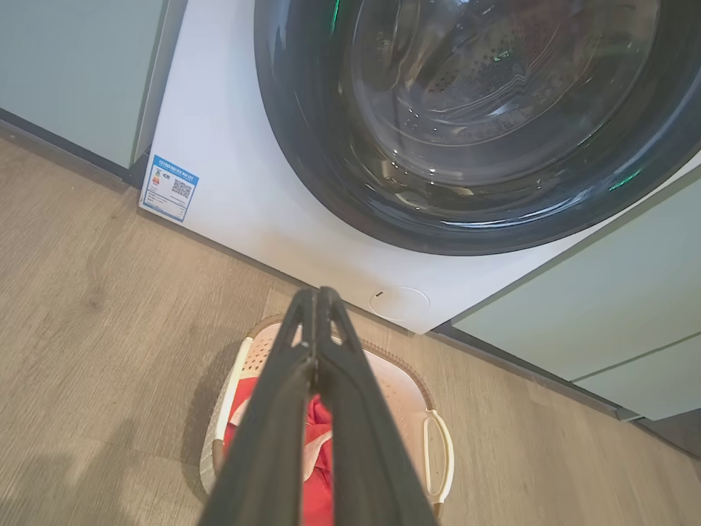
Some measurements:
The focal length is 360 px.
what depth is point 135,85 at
0.422 m
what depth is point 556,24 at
0.374 m
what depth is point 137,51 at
0.390 m
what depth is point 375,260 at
0.610 m
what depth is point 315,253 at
0.613 m
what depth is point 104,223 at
0.552 m
